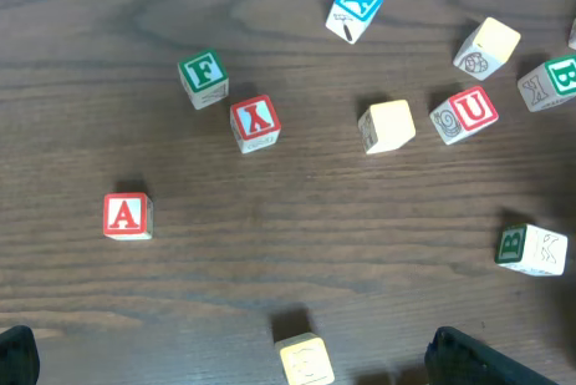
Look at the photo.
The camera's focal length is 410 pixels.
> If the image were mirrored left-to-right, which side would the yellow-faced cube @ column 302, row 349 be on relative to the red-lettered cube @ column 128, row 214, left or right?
Left.
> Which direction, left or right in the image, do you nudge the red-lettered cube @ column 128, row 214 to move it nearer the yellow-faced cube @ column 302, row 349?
Right.
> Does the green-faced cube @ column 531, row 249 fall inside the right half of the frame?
Yes.
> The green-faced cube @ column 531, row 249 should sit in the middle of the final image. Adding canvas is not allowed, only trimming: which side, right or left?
Left.
